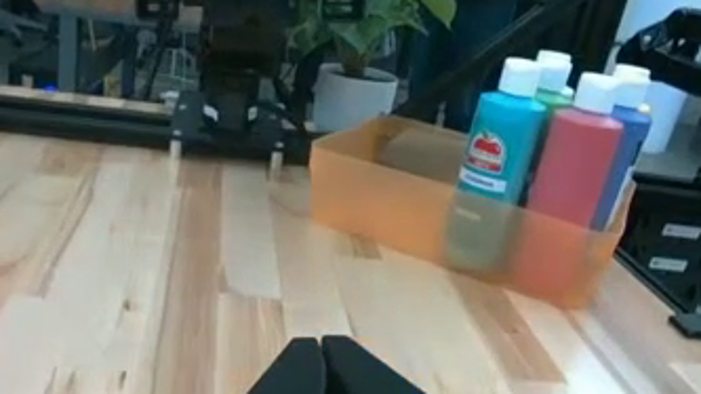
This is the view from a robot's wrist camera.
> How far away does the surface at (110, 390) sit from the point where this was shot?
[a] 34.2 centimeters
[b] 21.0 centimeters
a
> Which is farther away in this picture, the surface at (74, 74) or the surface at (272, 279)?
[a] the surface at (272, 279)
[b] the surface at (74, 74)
b
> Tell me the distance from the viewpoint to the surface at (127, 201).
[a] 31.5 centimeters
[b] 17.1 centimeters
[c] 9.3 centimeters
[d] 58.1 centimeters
d
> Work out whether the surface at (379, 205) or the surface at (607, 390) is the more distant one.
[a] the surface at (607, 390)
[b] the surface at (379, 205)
b
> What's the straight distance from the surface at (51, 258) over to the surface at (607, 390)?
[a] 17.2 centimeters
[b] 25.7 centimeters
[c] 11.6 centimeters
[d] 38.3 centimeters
d
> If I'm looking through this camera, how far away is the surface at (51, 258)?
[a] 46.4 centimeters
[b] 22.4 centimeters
a
